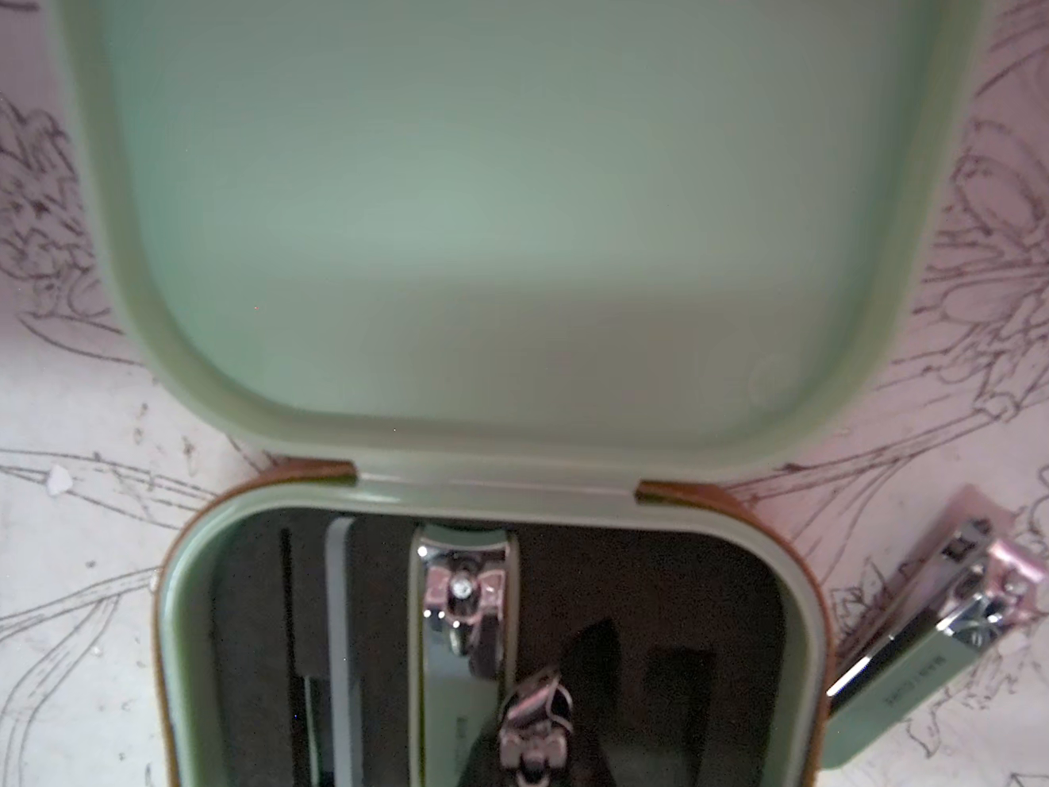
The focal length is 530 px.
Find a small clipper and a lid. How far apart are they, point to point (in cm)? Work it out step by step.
Small clipper: at (966, 599), depth ≈ 9.2 cm
Lid: at (543, 236), depth ≈ 8.6 cm
Gap across the image ≈ 9.2 cm
Depth gap = 9.2 - 8.6 = 0.6 cm
Distance = √(gap across the image² + depth gap²) = √(9.2² + 0.6²) = 9.2 cm
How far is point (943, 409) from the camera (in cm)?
9.5
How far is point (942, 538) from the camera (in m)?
0.100
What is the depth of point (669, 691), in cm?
9.6
